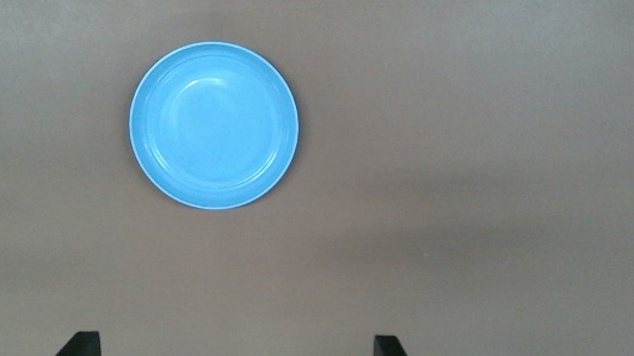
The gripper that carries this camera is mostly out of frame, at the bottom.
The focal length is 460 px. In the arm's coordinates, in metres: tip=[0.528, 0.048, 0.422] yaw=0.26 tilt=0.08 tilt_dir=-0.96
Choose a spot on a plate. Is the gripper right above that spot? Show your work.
Plate: at (214, 112)
Going straight down, the gripper lands at: (250, 159)
Offset right in the picture ≈ -0.043 m
Offset up in the picture ≈ 0.057 m
Picture right, in the arm's axes = (cos(yaw), sin(yaw)) = (cos(0.26), sin(0.26)) = (0.966, 0.257)
Picture up, in the arm's axes = (-sin(yaw), cos(yaw)) = (-0.257, 0.966)
Move = offset right * picture right + offset up * picture up = -0.043 * (0.966, 0.257) + 0.057 * (-0.257, 0.966) = (-0.056, 0.044) m
New position = tip + move = (0.528, 0.048) + (-0.056, 0.044) = (0.472, 0.092) m
Distance to move = sqrt((-0.056)^2 + 0.044^2) = 0.071 m
Lined up (within 0.02 m)? 0.071 >= 0.02, so no
